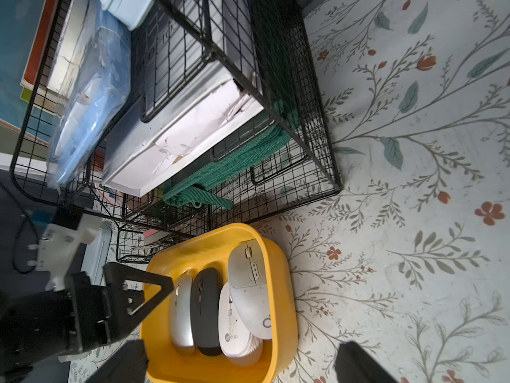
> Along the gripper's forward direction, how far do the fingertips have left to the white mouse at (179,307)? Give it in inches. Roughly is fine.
9 in or so.
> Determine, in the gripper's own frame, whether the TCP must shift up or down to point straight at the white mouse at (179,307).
You'd move down.
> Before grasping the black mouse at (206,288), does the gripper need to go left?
Yes
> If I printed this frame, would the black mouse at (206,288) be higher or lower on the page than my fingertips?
In the frame, the black mouse at (206,288) appears higher than the fingertips.
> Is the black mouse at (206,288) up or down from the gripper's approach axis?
It's down.
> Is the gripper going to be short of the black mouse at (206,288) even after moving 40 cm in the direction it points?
No
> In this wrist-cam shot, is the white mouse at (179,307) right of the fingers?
No
